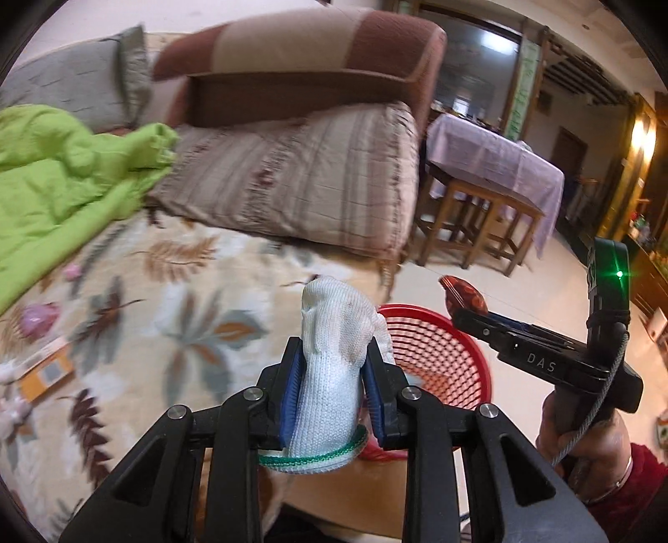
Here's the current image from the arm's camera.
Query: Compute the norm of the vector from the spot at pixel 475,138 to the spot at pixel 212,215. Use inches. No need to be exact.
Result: 61 inches
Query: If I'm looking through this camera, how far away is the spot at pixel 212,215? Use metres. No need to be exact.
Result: 0.47 metres
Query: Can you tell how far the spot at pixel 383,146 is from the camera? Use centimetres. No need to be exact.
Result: 40 centimetres
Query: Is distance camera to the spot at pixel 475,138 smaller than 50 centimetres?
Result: Nope
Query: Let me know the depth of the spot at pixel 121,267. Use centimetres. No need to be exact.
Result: 33 centimetres
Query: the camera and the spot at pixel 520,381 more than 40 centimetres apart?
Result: Yep
